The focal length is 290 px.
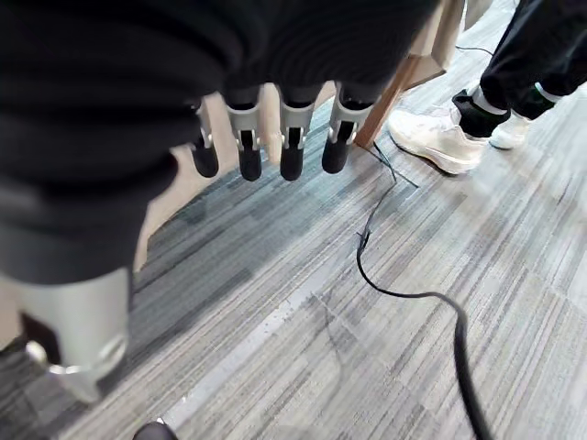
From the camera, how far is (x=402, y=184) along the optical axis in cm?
79.3

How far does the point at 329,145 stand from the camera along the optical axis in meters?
0.157

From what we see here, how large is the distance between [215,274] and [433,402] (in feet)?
1.570

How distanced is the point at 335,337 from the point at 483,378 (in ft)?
0.965

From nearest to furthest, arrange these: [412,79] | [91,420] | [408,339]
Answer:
[91,420] < [408,339] < [412,79]

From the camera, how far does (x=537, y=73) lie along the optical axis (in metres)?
0.609

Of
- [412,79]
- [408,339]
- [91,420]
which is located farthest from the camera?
[412,79]

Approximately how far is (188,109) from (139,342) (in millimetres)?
565

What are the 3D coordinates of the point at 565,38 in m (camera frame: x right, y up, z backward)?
(0.538, 0.384, -0.542)

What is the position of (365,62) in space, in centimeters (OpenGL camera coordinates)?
(2.1, 4.6, -7.6)

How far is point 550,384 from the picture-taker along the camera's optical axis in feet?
1.834

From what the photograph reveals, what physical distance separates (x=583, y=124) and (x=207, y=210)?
133.4 centimetres

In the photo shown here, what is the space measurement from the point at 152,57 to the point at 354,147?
2.822 ft

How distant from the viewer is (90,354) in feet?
0.251

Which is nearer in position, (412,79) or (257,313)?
(257,313)

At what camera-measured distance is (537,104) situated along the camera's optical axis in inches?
32.36

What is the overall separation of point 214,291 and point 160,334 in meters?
0.120

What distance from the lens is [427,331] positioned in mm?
591

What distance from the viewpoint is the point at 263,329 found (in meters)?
0.558

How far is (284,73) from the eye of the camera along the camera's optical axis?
0.245 feet

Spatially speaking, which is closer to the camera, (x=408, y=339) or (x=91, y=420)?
(x=91, y=420)

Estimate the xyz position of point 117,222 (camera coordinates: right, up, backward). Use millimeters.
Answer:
(-37, 3, -63)

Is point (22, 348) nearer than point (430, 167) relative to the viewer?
Yes
